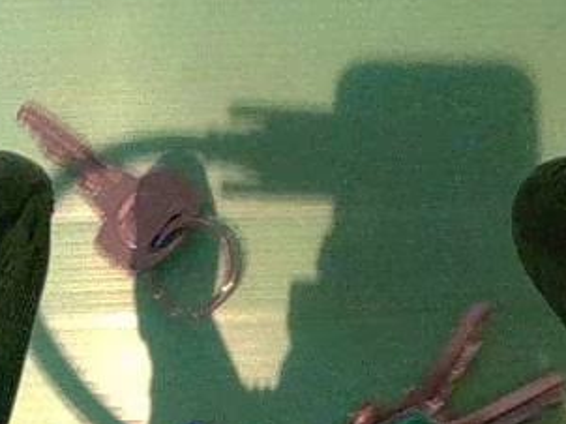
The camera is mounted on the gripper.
How much distance lies between point column 437, row 381 and point column 461, row 141, point to point? (Unit: centimeters)
Answer: 4.9
What depth does the camera see point column 171, row 164 at? (Unit: centimeters)
Answer: 15.9
Quick sanity check: point column 461, row 141 more than 6.6 cm out from the camera?
Answer: Yes.
